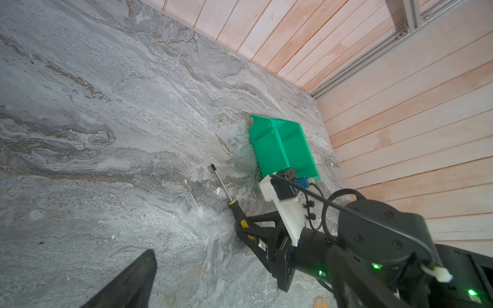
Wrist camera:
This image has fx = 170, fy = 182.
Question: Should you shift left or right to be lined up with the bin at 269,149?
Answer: right

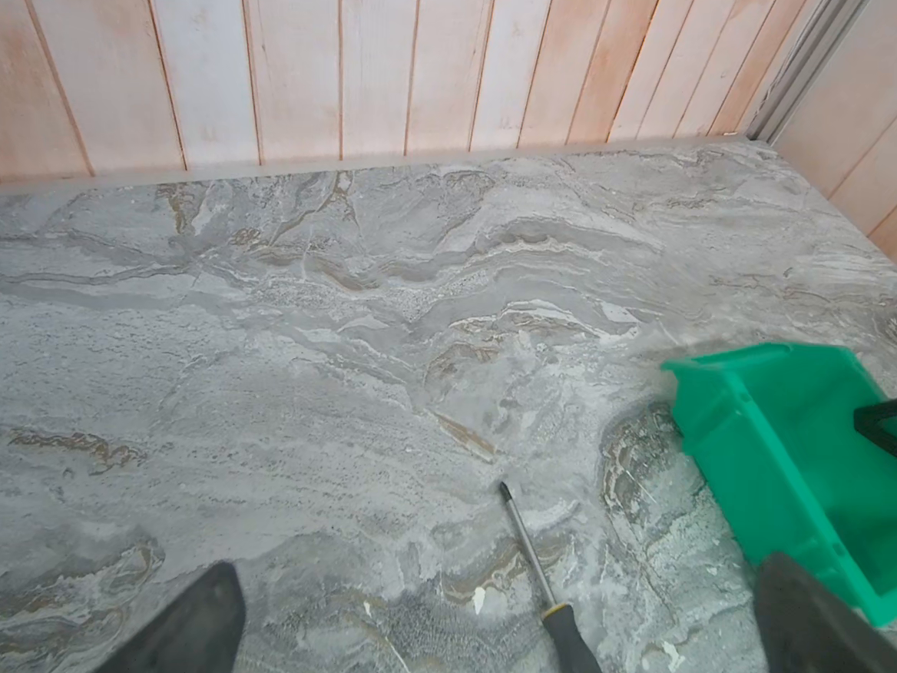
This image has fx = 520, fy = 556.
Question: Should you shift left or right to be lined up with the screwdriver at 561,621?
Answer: right

